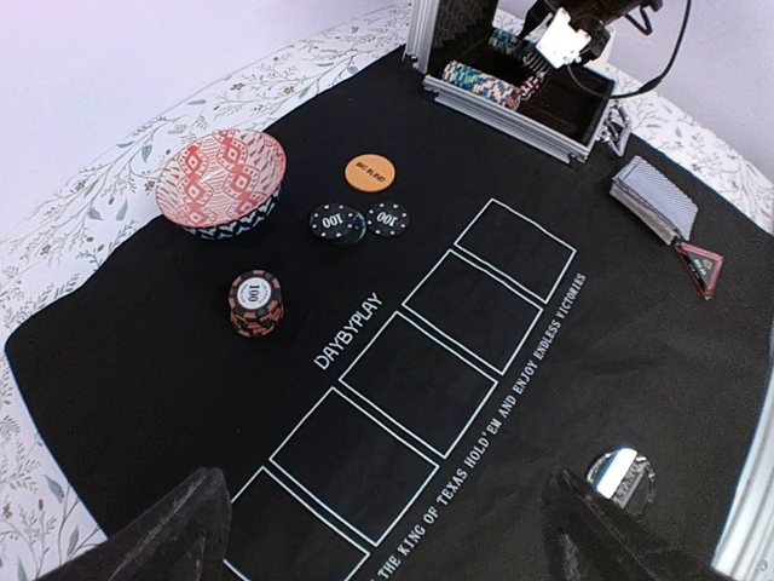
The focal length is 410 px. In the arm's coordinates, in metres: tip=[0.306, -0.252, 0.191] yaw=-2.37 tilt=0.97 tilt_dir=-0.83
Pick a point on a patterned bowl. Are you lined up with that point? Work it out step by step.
Patterned bowl: pixel (219, 187)
Spot straight below the gripper: (374, 500)
Offset right in the image ≈ -0.151 m
Offset up in the image ≈ 0.266 m
Image right, in the arm's axes = (cos(yaw), sin(yaw)) = (cos(-2.37), sin(-2.37)) = (-0.717, -0.697)
Image up, in the arm's axes = (-sin(yaw), cos(yaw)) = (0.697, -0.717)
Move = offset right · image right + offset up · image up = -0.151 · (-0.717, -0.697) + 0.266 · (0.697, -0.717) = (0.294, -0.085) m
Goal = tip + move = (0.306, -0.252) + (0.294, -0.085) = (0.600, -0.337) m
Length of the move = √(0.294² + (-0.085)²) = 0.306 m
Lined up (within 0.02 m)? 0.306 ≥ 0.02, so no
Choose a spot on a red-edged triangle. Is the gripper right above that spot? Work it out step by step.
Red-edged triangle: pixel (703, 263)
Spot straight below the gripper: (374, 500)
Offset right in the image ≈ 0.348 m
Offset up in the image ≈ 0.194 m
Image right, in the arm's axes = (cos(yaw), sin(yaw)) = (cos(-2.37), sin(-2.37)) = (-0.717, -0.697)
Image up, in the arm's axes = (-sin(yaw), cos(yaw)) = (0.697, -0.717)
Move = offset right · image right + offset up · image up = 0.348 · (-0.717, -0.697) + 0.194 · (0.697, -0.717) = (-0.114, -0.382) m
Goal = tip + move = (0.306, -0.252) + (-0.114, -0.382) = (0.192, -0.634) m
Length of the move = √((-0.114)² + (-0.382)²) = 0.399 m
Lined up (within 0.02 m)? 0.399 ≥ 0.02, so no
